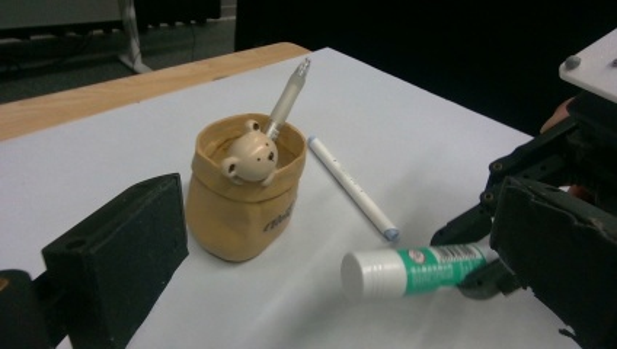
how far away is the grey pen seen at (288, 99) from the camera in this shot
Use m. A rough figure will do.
I'd say 0.23 m.

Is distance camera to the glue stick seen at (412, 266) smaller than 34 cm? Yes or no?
yes

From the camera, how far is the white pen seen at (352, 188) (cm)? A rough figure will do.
Somewhere near 30 cm.

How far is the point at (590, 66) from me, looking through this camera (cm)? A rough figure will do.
Approximately 14 cm.

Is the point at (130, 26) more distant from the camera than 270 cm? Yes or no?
no

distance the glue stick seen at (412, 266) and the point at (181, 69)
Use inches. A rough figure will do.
Around 18 in, point to point.

